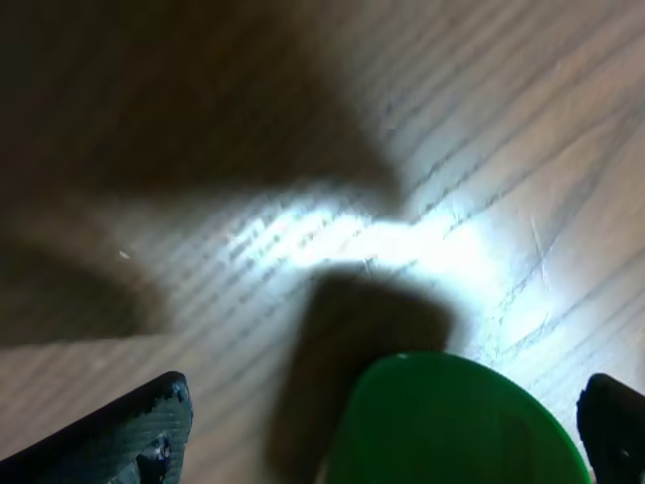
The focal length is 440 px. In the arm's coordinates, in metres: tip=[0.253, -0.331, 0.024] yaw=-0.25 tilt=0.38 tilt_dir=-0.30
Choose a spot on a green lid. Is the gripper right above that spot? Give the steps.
Green lid: at (456, 429)
Spot straight below the gripper: (336, 316)
Error right in the picture ≈ 0.019 m
Error up in the picture ≈ -0.014 m
Picture right, in the arm's axes = (cos(yaw), sin(yaw)) = (cos(-0.25), sin(-0.25)) = (0.969, -0.247)
Picture up, in the arm's axes = (-sin(yaw), cos(yaw)) = (0.247, 0.969)
Move = error right · picture right + error up · picture up = 0.019 · (0.969, -0.247) + (-0.014) · (0.247, 0.969) = (0.015, -0.018) m
Goal = tip + move = (0.253, -0.331) + (0.015, -0.018) = (0.268, -0.349) m
Length of the move = √(0.015² + (-0.018)²) = 0.023 m
Lined up (within 0.02 m)? 0.023 ≥ 0.02, so no
